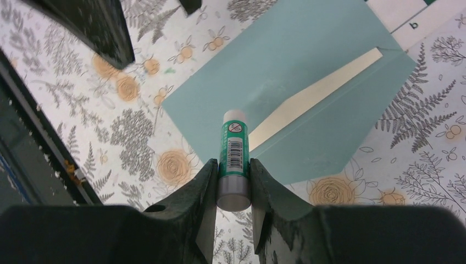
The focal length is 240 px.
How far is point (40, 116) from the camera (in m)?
0.307
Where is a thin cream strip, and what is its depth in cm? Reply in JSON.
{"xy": [300, 103], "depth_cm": 23.7}
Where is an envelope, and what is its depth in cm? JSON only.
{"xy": [311, 35], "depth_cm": 22.9}
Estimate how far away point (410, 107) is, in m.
0.218
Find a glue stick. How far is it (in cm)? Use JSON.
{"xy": [233, 192], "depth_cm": 12.4}
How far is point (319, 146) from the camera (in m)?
0.237
